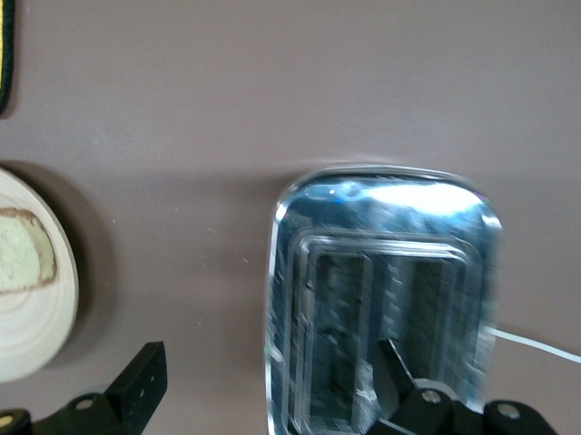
Q1. Guess how far the point at column 469, row 307 is from the lens. I need it in centimeters.
A1. around 23.5 cm

Q2. What's the camera depth reading for the plate at pixel column 32, row 326 in centimeters?
A2. around 47.1 cm

Q3. What depth does the camera see the point at column 476, row 262 at in centimeters?
A3. around 22.7 cm

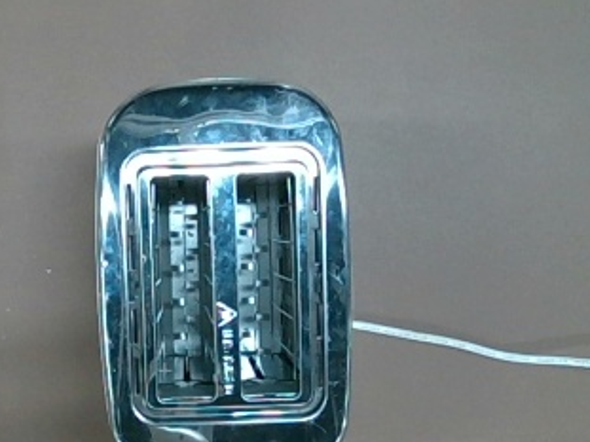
Q4. Guess how far the toaster at pixel column 228, row 304 is from the lens. I need it in centimeters.
A4. around 44.7 cm

Q5. What's the camera depth reading for the point at column 69, row 228 in centimeters?
A5. around 60.6 cm

Q6. What depth does the camera see the point at column 107, row 226 at in centimeters?
A6. around 43.5 cm

